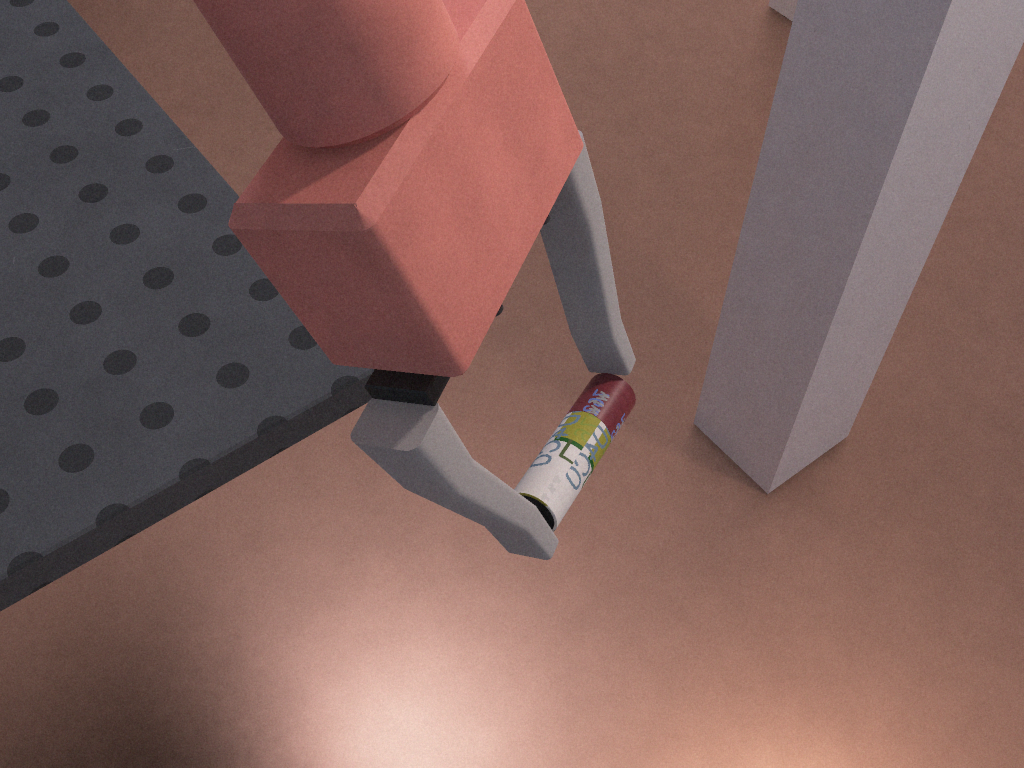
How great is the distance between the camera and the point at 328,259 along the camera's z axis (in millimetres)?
250

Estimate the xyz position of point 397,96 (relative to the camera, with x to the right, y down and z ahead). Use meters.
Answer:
(-0.025, -0.064, 0.242)

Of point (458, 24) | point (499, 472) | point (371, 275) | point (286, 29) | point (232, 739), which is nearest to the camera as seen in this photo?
point (286, 29)

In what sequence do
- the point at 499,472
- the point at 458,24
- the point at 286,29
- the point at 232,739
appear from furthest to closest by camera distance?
the point at 499,472
the point at 232,739
the point at 458,24
the point at 286,29

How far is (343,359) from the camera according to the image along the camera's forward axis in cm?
28.7

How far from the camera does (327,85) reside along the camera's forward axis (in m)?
0.24

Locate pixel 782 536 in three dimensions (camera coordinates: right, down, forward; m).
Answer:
(0.414, 0.234, 1.671)

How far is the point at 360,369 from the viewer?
0.69 meters

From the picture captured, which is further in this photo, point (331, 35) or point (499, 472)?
point (499, 472)

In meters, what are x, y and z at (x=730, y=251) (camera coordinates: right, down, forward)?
(0.409, -0.248, 2.042)

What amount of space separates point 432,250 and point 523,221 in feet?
0.14

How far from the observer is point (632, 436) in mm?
1782

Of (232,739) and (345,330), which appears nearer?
(345,330)

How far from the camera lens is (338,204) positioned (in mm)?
238

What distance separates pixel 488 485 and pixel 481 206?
82 millimetres

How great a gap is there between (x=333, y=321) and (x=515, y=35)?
8.6cm

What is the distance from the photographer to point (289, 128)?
0.25m

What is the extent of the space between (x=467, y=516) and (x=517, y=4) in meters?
0.14

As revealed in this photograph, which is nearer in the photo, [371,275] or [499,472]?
[371,275]

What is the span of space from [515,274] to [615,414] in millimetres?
104

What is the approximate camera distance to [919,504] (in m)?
1.71

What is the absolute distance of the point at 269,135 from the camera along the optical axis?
7.310 feet

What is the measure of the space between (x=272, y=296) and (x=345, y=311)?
1.564 ft
